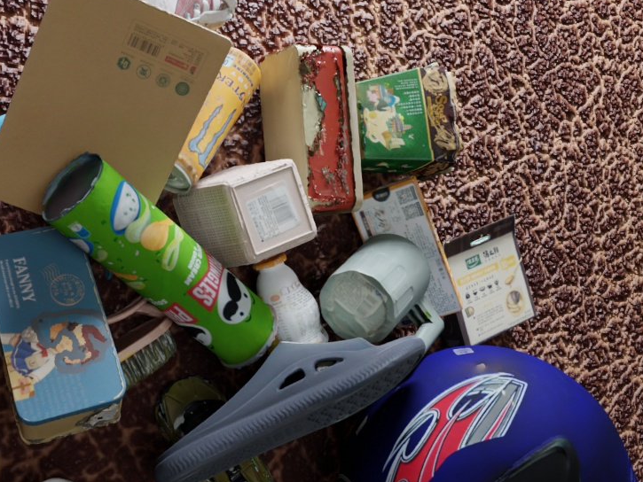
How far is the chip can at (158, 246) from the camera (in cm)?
70.9
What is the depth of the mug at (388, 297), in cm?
81.9
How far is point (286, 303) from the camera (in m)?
0.776
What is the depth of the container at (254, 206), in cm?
76.8
